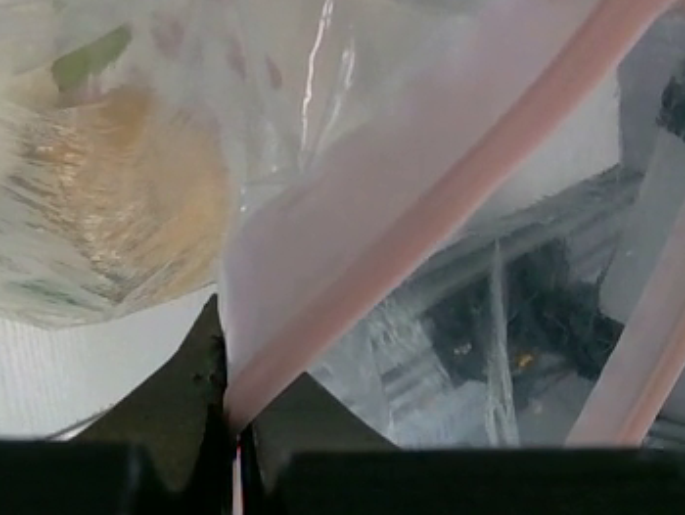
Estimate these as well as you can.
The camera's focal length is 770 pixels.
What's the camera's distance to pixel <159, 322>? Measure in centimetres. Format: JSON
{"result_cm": 40.2}
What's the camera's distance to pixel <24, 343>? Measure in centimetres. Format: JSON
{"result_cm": 34.6}
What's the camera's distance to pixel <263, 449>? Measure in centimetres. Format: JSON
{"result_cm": 7.8}
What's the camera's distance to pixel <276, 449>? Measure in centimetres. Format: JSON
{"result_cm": 7.8}
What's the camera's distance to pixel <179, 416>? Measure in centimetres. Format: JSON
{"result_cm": 8.7}
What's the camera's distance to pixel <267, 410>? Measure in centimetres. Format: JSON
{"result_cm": 9.1}
